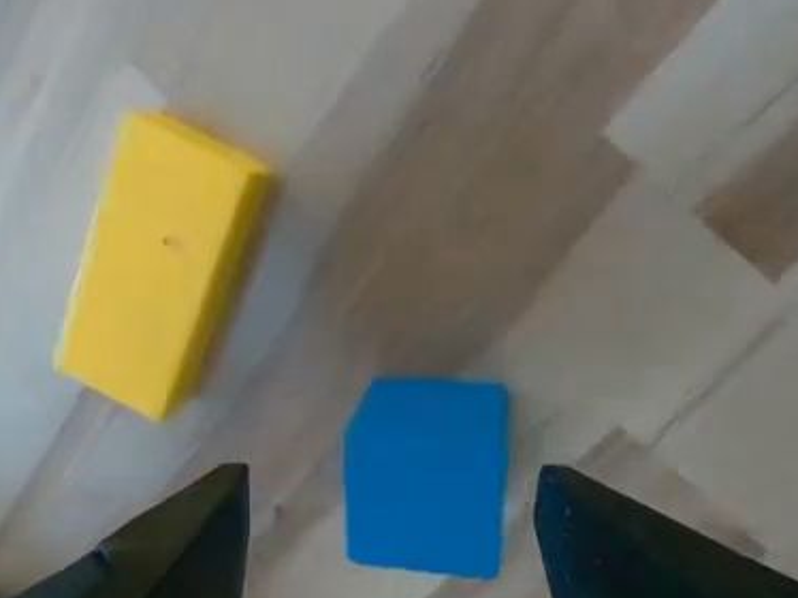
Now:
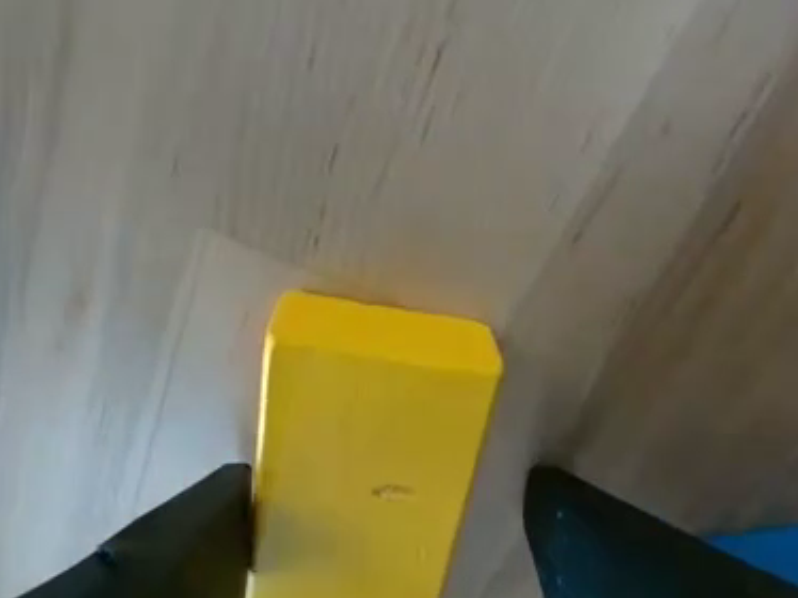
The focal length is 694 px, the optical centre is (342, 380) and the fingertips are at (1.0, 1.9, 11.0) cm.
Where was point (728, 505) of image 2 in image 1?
[406, 353]
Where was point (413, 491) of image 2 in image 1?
[192, 247]
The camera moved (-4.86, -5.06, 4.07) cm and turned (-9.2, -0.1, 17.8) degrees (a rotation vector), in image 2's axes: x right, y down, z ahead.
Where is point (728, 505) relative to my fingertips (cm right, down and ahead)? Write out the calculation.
Match in image 1: (406, 353)
Lens distortion: small
With the camera's turn undone = (406, 353) rotated by (9.2, 0.1, -17.8) degrees = (380, 222)
Disparity in x = 380 - 728 = -348 px
Pixels from centre = 380 - 342 = 38 px
Depth = (focal length * move right - pixels from centre * move ahead) / disparity = (694 * (-4.86) - 38 * 4.07) / (-348) = (-3372.84 - 154.66) / (-348) = -3527.5 / (-348) = 10.1 cm
Right of the camera = (x - centre x) * depth / focal length = (728 - 342) * 10.1 / 694 = 5.6 cm
Down from the camera = (y - centre y) * depth / focal length = (505 - 380) * 10.1 / 694 = 1.8 cm
Offset = (right, down, depth) - fingertips = (5.6, 1.8, 10.1) - (1.0, 1.9, 11.0) = (4.6, -0.1, -0.9) cm
Between the fingers? maybe
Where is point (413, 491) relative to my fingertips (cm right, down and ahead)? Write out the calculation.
Match in image 1: (192, 247)
Lens distortion: small
With the camera's turn undone = (192, 247) rotated by (9.2, 0.1, -17.8) degrees = (135, 184)
Disparity in y = 184 - 491 = -307 px
Pixels from centre = 184 - 380 = -196 px
Depth = (focal length * move down - pixels from centre * move ahead) / disparity = (694 * (-5.06) - (-196) * 4.07) / (-307) = (-3511.64 - (-797.72)) / (-307) = -2713.92 / (-307) = 8.8 cm
Right of the camera = (x - centre x) * depth / focal length = (413 - 342) * 8.8 / 694 = 0.9 cm
Down from the camera = (y - centre y) * depth / focal length = (491 - 380) * 8.8 / 694 = 1.4 cm
Offset = (right, down, depth) - fingertips = (0.9, 1.4, 8.8) - (1.0, 1.9, 11.0) = (-0.1, -0.5, -2.2) cm
Between the fingers? maybe
